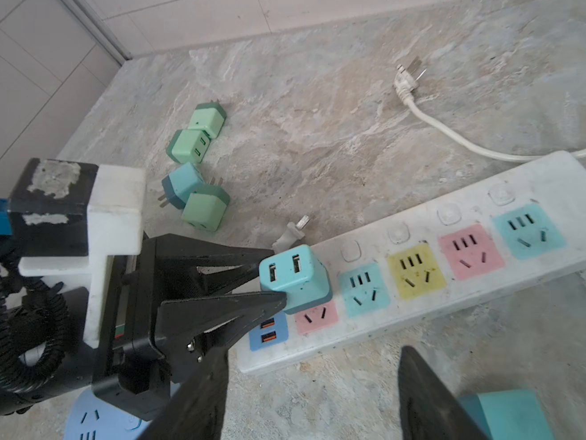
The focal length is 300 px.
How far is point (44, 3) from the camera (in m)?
0.598
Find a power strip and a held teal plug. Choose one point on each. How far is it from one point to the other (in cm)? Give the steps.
Power strip: at (564, 187), depth: about 22.9 cm
Held teal plug: at (294, 275), depth: about 20.5 cm
Difference across the image: about 21.3 cm
Depth difference = 22.9 - 20.5 = 2.4 cm
Distance = sqrt(difference across the image^2 + depth difference^2) = sqrt(21.3^2 + 2.4^2) = 21.4 cm
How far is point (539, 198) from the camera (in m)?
0.231
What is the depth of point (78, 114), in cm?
66.6
